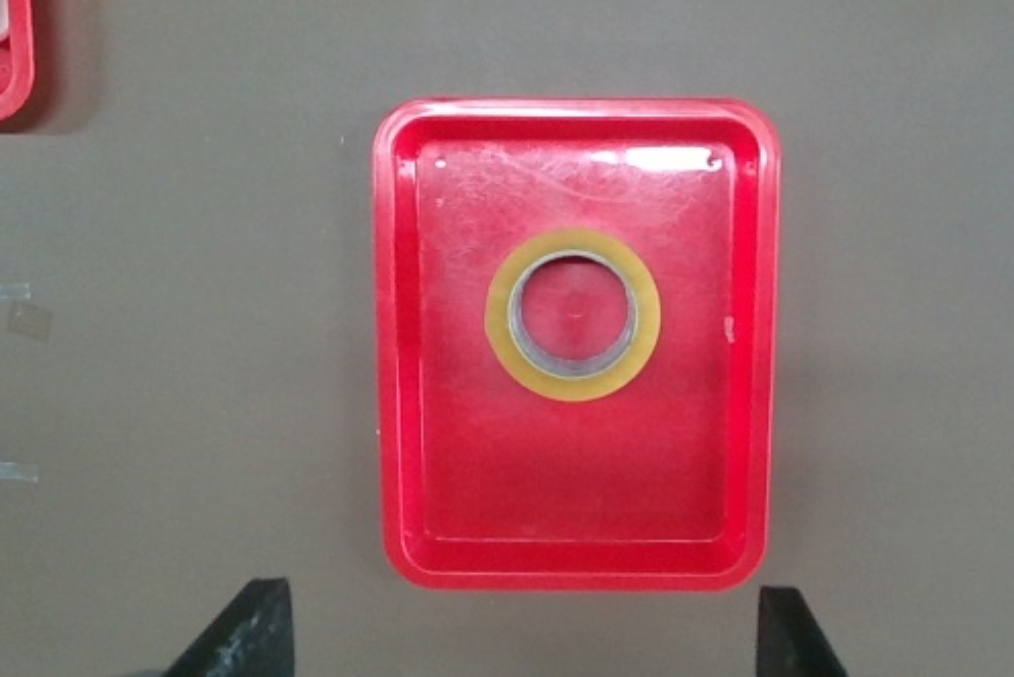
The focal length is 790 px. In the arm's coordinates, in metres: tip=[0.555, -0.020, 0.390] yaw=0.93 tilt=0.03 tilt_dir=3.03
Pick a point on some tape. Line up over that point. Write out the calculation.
Tape: at (563, 379)
Spot straight below the gripper: (571, 349)
Offset right in the image ≈ -0.004 m
Offset up in the image ≈ -0.012 m
Image right, in the arm's axes = (cos(yaw), sin(yaw)) = (cos(0.93), sin(0.93)) = (0.598, 0.802)
Image up, in the arm's axes = (-sin(yaw), cos(yaw)) = (-0.802, 0.598)
Move = offset right * image right + offset up * image up = -0.004 * (0.598, 0.802) + (-0.012) * (-0.802, 0.598) = (0.007, -0.010) m
New position = tip + move = (0.555, -0.020) + (0.007, -0.010) = (0.562, -0.030) m
Length of the move = sqrt(0.007^2 + (-0.010)^2) = 0.012 m
Lined up to begin with (within 0.02 m)? 0.012 < 0.02, so yes
